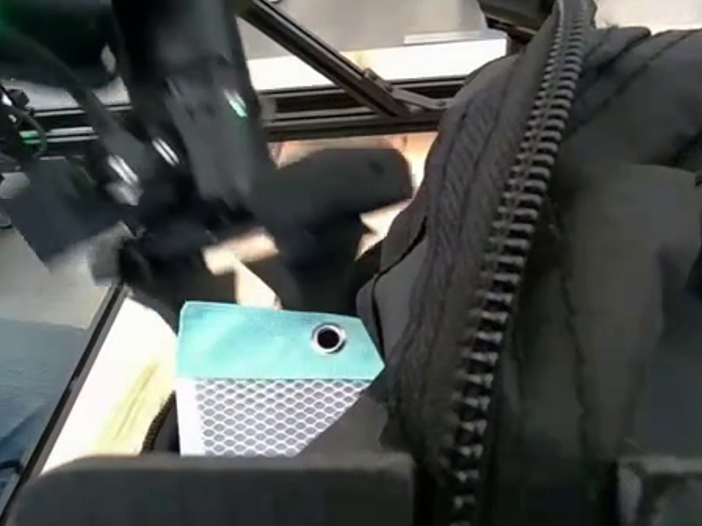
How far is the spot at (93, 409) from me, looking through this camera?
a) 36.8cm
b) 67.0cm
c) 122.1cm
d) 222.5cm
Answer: a
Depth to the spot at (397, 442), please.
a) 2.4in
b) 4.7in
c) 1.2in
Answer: a
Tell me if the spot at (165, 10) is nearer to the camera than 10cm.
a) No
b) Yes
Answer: a
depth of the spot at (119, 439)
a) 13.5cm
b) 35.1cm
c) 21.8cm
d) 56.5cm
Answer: b
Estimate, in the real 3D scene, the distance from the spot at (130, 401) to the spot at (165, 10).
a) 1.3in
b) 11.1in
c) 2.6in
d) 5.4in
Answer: b
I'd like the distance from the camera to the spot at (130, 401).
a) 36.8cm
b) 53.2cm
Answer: a
